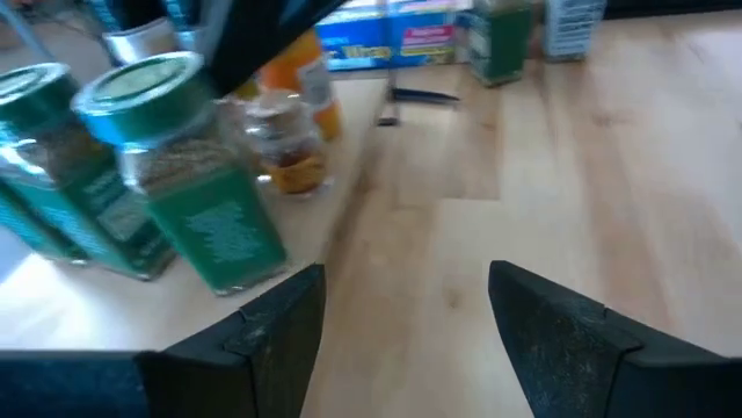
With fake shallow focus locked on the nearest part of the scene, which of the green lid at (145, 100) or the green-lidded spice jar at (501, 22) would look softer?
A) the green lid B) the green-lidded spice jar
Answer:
B)
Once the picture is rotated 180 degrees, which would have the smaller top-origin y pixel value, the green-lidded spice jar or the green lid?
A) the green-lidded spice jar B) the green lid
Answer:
B)
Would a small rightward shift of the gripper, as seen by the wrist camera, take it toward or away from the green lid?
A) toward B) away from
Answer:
B)
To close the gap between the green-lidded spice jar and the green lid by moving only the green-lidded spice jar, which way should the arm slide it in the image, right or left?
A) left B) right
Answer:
A)
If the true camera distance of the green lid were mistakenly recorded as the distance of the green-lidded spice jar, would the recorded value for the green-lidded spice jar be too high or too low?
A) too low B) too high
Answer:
A)
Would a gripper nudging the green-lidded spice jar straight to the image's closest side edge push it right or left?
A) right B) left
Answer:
A)
